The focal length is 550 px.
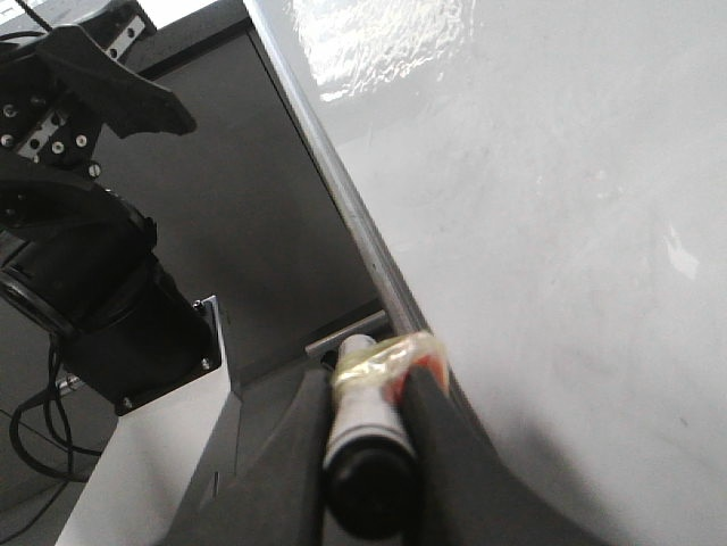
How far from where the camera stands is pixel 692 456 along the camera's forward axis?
0.527 ft

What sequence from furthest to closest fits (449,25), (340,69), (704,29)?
(340,69) → (449,25) → (704,29)

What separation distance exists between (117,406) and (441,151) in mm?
334

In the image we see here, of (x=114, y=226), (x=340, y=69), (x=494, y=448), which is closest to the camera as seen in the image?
(x=494, y=448)

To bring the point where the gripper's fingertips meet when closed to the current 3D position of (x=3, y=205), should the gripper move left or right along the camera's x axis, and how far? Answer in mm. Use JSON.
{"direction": "left", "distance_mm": 169}

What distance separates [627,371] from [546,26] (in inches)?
5.98

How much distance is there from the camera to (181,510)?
42.1 cm

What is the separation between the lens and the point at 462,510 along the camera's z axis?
2.61 inches

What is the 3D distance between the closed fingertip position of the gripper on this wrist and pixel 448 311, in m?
0.150

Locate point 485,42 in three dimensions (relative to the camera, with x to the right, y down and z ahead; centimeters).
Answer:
(5.9, -11.0, 28.1)

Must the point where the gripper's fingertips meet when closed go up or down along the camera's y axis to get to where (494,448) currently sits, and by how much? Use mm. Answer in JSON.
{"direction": "down", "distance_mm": 43}

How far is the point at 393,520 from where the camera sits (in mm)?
78

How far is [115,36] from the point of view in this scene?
0.887 feet

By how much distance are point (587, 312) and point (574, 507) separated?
6.6 centimetres

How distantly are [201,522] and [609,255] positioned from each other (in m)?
0.171

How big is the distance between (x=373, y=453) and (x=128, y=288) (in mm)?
355

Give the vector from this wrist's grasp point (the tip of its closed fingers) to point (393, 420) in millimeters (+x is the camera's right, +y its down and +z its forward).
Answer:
(3, -6, -27)

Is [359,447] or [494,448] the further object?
[494,448]

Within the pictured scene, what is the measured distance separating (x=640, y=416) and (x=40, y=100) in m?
0.275

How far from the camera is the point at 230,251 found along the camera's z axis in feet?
3.861

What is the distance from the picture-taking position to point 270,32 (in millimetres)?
622

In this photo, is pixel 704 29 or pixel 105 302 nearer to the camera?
pixel 704 29

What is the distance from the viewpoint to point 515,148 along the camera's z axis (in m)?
0.247

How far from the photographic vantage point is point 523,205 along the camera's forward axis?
235 mm

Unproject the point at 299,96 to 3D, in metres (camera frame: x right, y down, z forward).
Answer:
(-0.062, -0.149, 0.502)

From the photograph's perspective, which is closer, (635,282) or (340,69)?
(635,282)

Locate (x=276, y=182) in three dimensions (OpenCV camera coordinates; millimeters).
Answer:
(-177, -152, 1078)
